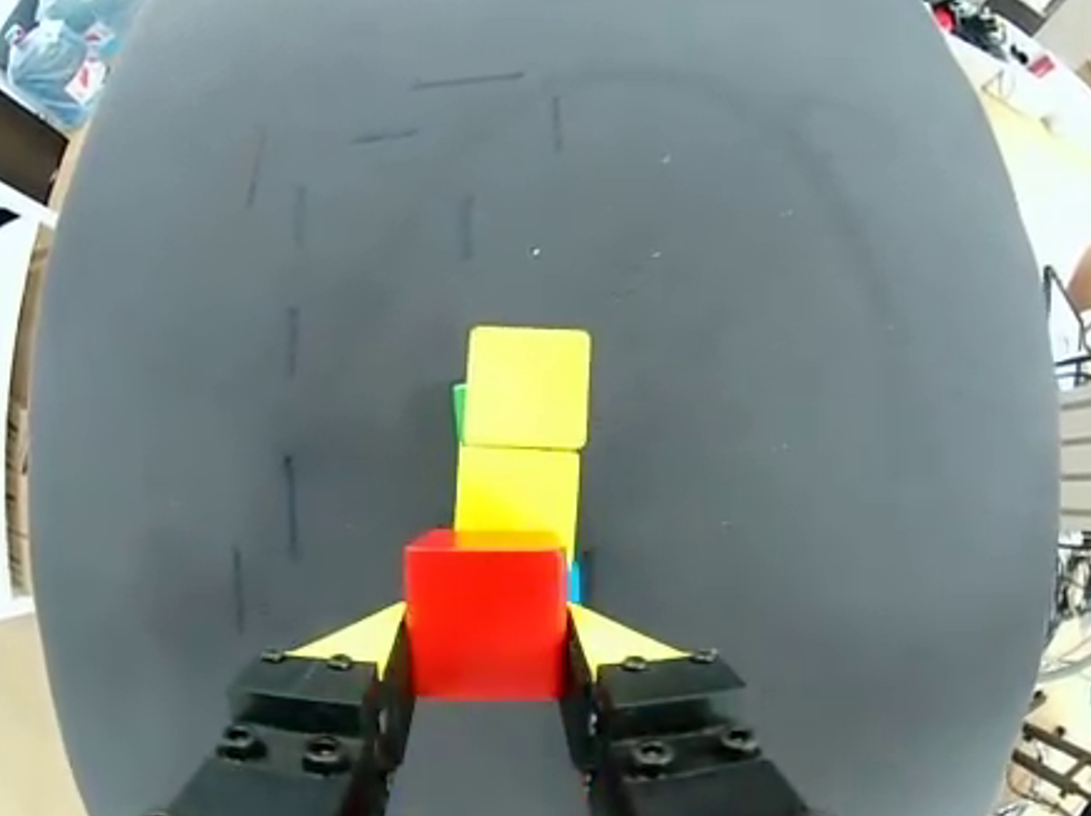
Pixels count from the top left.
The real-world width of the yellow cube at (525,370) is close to 3 cm.
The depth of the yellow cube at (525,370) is 13 cm.
